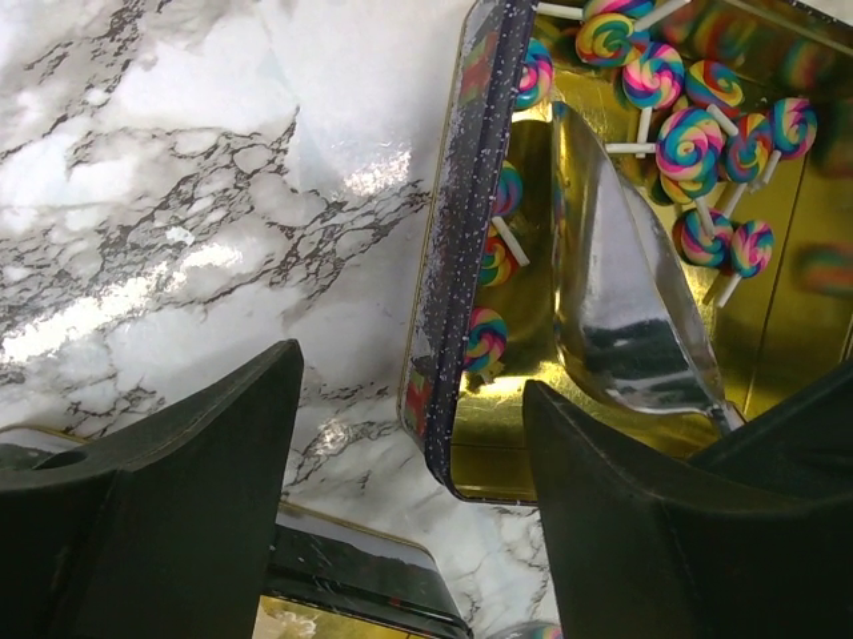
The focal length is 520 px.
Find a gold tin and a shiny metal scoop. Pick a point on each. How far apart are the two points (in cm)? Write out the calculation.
Gold tin: pixel (780, 333), depth ≈ 24.4 cm
Shiny metal scoop: pixel (632, 338), depth ≈ 15.4 cm
Gap in the image plane ≈ 10.6 cm
Depth gap = 24.4 - 15.4 = 9.0 cm
Distance = sqrt(gap in the image plane^2 + depth gap^2) = sqrt(10.6^2 + 9.0^2) = 13.9 cm
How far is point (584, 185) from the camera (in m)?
0.15
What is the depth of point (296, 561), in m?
0.17
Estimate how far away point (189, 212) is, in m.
0.17
